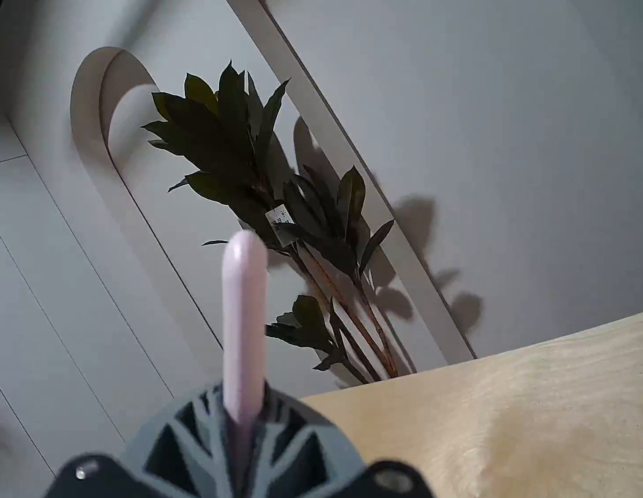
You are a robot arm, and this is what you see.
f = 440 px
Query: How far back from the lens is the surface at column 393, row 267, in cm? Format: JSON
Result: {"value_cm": 146}
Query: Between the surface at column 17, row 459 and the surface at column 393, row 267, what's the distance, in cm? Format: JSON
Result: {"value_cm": 192}
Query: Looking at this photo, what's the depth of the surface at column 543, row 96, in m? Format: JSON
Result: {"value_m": 1.25}
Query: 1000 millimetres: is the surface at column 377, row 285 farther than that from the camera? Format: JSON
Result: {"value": true}
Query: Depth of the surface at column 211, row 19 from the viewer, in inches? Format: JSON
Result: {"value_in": 57}
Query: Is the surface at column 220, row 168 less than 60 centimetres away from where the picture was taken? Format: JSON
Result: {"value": false}
